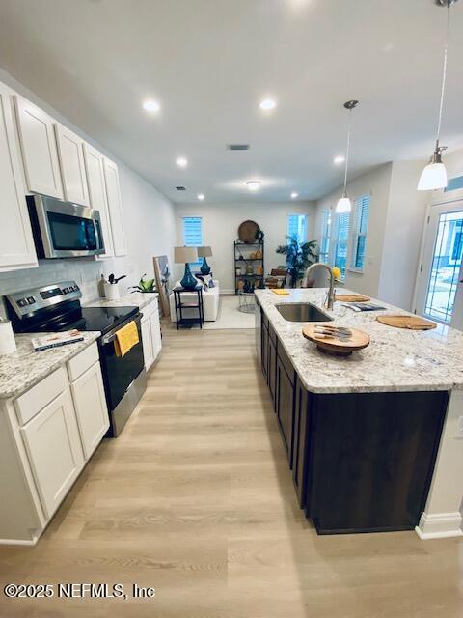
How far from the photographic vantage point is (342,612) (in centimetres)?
106

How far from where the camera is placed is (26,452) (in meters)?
1.19

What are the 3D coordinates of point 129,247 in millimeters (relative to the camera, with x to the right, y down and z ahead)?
(-1651, -994, 4090)

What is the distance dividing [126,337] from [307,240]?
721cm

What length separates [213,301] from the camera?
498 centimetres

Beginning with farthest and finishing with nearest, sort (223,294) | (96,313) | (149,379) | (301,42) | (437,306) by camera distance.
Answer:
(223,294), (437,306), (149,379), (96,313), (301,42)

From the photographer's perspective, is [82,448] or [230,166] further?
[230,166]

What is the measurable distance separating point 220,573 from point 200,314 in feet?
12.3

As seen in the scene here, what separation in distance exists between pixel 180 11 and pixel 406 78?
6.07ft

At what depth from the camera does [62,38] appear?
63.3 inches

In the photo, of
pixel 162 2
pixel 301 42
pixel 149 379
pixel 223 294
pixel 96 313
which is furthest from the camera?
pixel 223 294

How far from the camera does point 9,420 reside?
1109 mm

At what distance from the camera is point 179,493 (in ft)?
5.23

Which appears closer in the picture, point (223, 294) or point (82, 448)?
point (82, 448)

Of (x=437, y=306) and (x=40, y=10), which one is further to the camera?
(x=437, y=306)

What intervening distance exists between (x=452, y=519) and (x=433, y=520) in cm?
10

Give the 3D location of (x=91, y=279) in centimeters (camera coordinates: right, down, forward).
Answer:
(-161, -34, 289)

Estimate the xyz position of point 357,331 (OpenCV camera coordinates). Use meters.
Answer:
(0.75, 0.13, 1.50)

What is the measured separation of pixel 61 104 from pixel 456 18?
3105mm

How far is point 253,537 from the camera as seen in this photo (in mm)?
1334

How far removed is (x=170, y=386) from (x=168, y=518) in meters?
1.42

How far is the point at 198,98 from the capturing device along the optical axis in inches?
90.9

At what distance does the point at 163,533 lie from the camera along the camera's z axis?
1367mm
